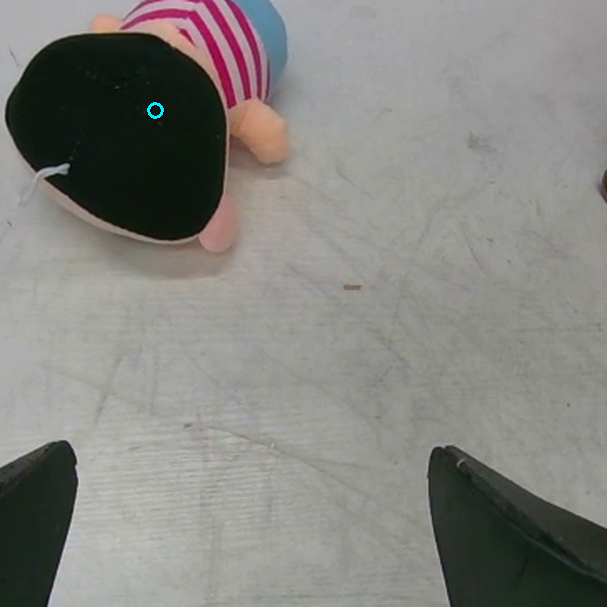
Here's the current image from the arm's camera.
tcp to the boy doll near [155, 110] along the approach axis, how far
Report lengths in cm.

20.2 cm

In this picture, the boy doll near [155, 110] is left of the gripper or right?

Left

